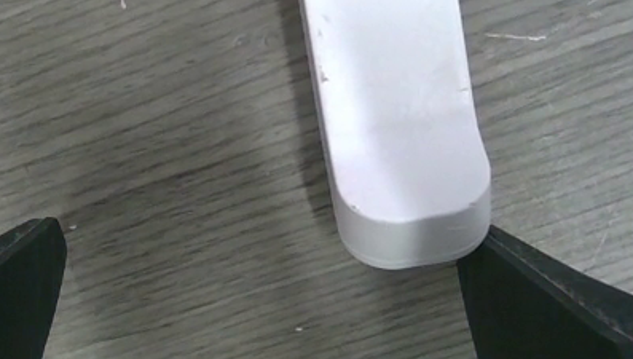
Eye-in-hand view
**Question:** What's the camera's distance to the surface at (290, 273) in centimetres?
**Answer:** 15.5 cm

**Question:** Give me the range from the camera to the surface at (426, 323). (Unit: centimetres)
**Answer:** 15.7 cm

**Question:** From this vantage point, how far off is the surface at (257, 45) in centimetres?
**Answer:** 14.9 cm

